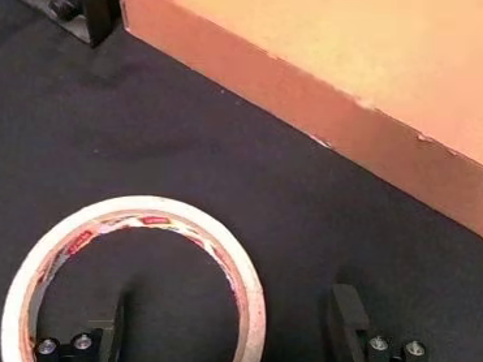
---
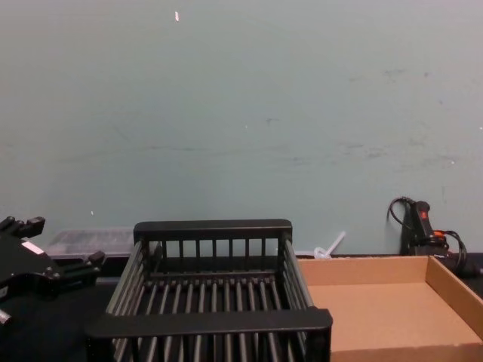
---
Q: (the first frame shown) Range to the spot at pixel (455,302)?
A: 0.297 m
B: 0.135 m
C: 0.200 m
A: C
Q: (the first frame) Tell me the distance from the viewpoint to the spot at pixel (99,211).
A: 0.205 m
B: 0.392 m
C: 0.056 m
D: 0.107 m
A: A
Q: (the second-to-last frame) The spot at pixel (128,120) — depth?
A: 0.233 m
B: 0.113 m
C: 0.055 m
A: A
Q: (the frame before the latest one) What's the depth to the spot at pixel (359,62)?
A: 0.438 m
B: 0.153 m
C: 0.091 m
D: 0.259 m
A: D
